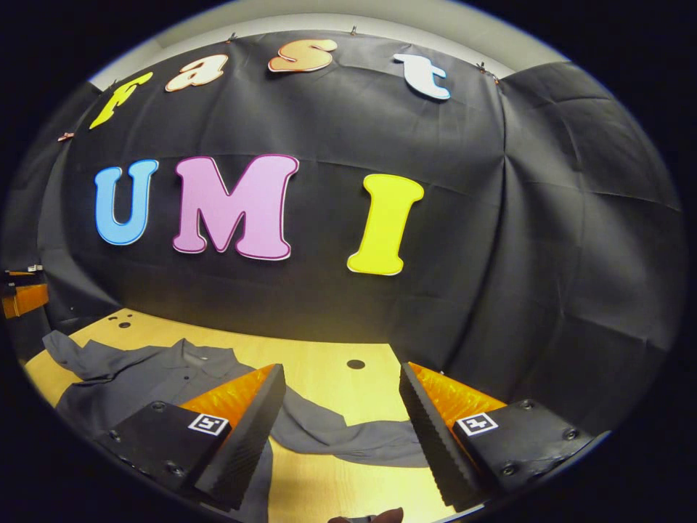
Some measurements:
Operator: Please report the distance between the lens and point x=219, y=199.
A. 518 mm
B. 810 mm
Robot: A
Operator: Between point x=447, y=327 and point x=471, y=153, which is at greater depth?
A. point x=471, y=153
B. point x=447, y=327
Robot: B
Operator: I'd like the distance from the camera to point x=510, y=234.
A. 143 mm
B. 231 mm
C. 606 mm
D. 375 mm
Robot: C
Operator: Distance of point x=349, y=205 from the lens?
A. 1107 mm
B. 313 mm
C. 166 mm
D. 589 mm
Robot: D
Operator: I want to know how far point x=398, y=245 is from the camera.
A. 642 mm
B. 332 mm
C. 1245 mm
Robot: A
Operator: How far away from the viewer does point x=494, y=321 sit?
A. 607 mm
B. 409 mm
Robot: A
Operator: Distance between point x=471, y=153 and point x=219, y=199 please
A. 754 mm
B. 1321 mm
Robot: A
